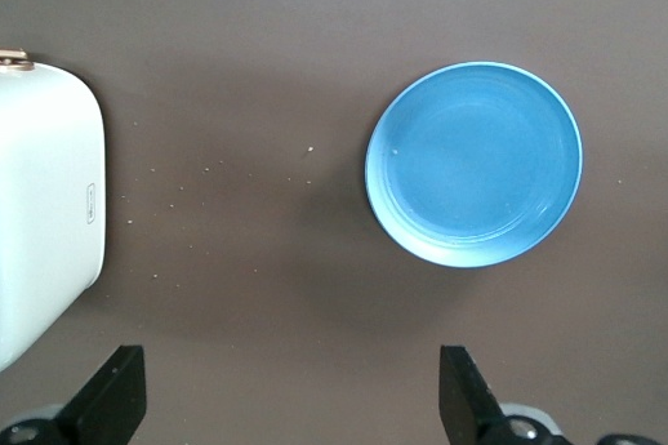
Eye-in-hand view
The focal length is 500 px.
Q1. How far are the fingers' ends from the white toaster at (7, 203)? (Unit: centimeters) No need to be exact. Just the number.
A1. 27

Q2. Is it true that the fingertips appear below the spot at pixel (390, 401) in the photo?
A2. no

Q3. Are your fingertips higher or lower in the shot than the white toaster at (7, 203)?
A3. lower

